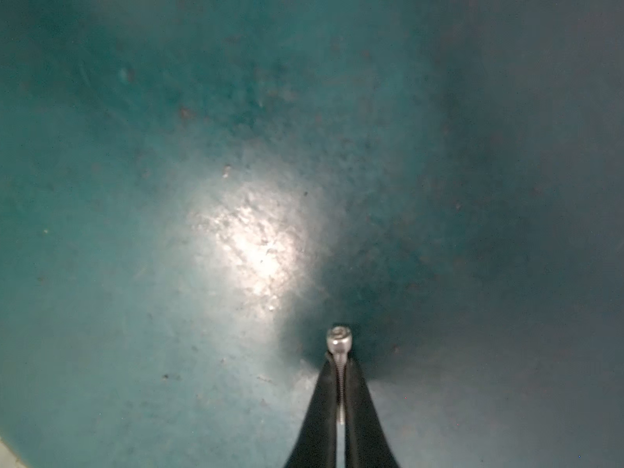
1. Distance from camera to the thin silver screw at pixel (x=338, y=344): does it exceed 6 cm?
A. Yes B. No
A. Yes
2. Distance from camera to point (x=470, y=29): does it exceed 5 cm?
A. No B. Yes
B. Yes
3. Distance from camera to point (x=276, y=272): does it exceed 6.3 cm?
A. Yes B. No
A. Yes
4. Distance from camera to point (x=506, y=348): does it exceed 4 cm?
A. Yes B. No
A. Yes
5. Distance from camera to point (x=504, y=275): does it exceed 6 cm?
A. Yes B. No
A. Yes
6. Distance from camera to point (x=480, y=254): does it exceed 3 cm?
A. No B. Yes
B. Yes
